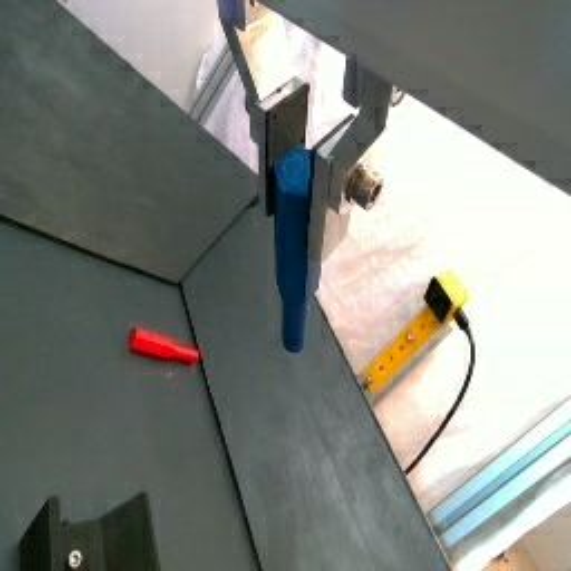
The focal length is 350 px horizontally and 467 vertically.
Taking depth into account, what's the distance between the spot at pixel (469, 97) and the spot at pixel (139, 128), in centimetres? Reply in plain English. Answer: The segment joining the spot at pixel (469, 97) and the spot at pixel (139, 128) has a length of 52.0 centimetres.
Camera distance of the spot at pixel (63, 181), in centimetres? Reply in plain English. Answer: From the lens, the spot at pixel (63, 181) is about 43.7 centimetres away.
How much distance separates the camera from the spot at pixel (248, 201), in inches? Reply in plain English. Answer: Seen from the camera, the spot at pixel (248, 201) lies at a depth of 26.8 inches.
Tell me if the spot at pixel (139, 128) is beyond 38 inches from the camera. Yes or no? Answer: No.
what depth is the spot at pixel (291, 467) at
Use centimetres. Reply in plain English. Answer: Along the camera's viewing axis, the spot at pixel (291, 467) is 44.9 centimetres out.
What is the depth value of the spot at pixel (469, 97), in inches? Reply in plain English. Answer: The spot at pixel (469, 97) appears at a camera distance of 2.4 inches.
